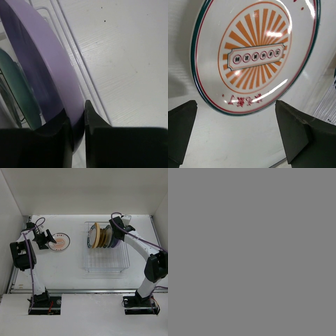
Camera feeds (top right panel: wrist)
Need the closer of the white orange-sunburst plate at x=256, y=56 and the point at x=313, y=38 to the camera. The white orange-sunburst plate at x=256, y=56
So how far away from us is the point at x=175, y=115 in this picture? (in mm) 100 mm
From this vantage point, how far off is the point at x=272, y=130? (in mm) 323 mm
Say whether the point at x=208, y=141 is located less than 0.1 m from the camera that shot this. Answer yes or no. No
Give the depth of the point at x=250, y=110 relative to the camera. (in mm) 207 mm
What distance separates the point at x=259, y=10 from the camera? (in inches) 5.8 in
